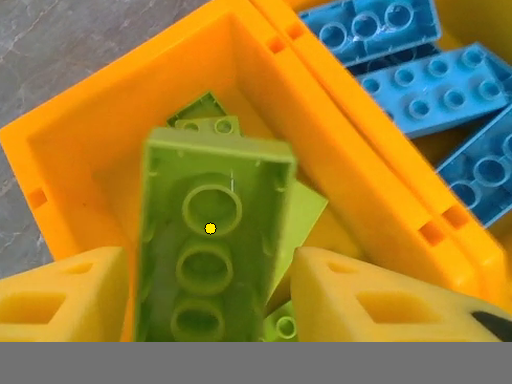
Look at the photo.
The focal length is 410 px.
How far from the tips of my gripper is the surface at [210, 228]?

9 millimetres, roughly.

